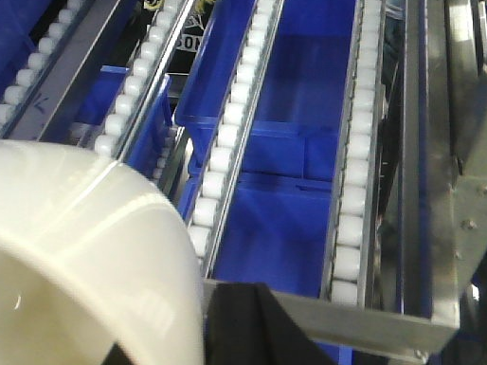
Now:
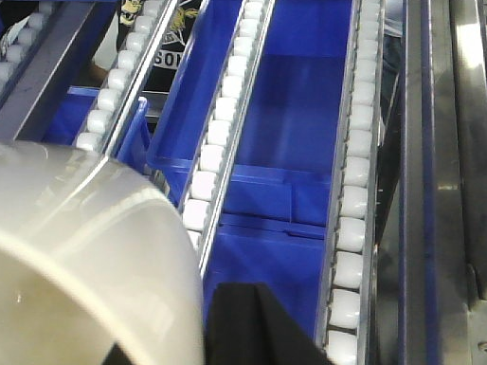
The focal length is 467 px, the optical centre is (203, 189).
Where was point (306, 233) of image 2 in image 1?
[316, 187]
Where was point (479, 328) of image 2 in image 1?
[461, 206]
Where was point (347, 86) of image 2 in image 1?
[355, 37]
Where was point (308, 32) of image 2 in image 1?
[318, 13]
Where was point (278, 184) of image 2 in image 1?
[293, 137]
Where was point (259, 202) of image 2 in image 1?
[274, 158]
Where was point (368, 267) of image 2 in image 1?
[372, 168]
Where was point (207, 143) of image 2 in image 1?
[236, 83]
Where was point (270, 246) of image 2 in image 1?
[284, 200]
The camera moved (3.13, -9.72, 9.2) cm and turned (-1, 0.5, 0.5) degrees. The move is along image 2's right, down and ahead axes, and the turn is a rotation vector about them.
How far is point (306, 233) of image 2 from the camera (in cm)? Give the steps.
In image 1: (316, 187)
Lens distortion: small
Without the rotation = (316, 187) rotated by (1, -0.5, -0.5) degrees = (312, 178)
Shift in y = 178 - 233 = -55 px
Pixels from centre = 178 - 189 = -11 px
Depth = (focal length * move down - pixels from centre * move ahead) / shift = (467 * (-9.72) - (-11) * 9.2) / (-55) = (-4539.24 - (-101.2)) / (-55) = -4438.04 / (-55) = 80.7 cm
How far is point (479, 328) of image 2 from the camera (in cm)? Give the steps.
In image 1: (461, 206)
Lens distortion: small
Without the rotation = (461, 206) rotated by (1, -0.5, -0.5) degrees = (456, 196)
Shift in y = 196 - 328 = -132 px
Pixels from centre = 196 - 189 = 7 px
Depth = (focal length * move down - pixels from centre * move ahead) / shift = (467 * (-9.72) - 7 * 9.2) / (-132) = (-4539.24 - 64.4) / (-132) = -4603.64 / (-132) = 34.9 cm
